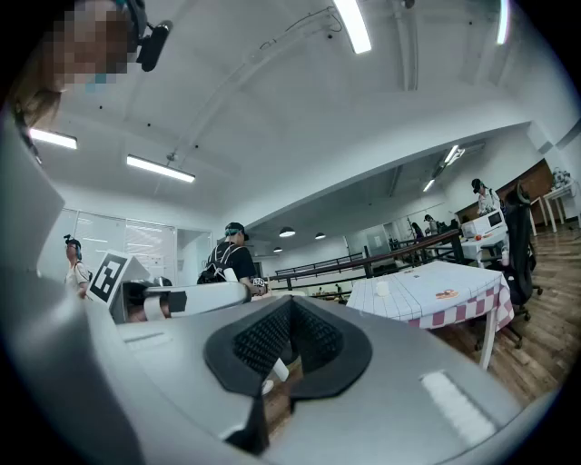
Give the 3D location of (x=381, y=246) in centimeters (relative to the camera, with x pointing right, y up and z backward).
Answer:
(388.2, -76.5, -526.7)

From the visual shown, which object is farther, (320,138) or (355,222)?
(355,222)

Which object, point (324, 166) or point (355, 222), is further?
point (355, 222)

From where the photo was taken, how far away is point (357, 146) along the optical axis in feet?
4.987

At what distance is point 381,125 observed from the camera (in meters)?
1.340

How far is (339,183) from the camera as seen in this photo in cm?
164.9

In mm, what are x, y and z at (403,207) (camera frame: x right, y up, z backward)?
(4354, 842, -4429)

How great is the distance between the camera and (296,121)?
1910mm

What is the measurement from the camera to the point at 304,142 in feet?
6.353

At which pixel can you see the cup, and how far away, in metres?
(382, 289), 0.788 metres

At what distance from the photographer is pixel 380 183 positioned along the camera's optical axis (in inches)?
156.18

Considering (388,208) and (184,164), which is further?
(388,208)

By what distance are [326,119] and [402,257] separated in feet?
15.560

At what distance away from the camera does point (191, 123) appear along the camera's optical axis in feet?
4.995

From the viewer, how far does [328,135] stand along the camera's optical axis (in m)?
1.736

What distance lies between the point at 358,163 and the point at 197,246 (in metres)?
3.489

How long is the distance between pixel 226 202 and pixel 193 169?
1000 mm

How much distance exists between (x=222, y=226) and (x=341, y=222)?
4.510 m
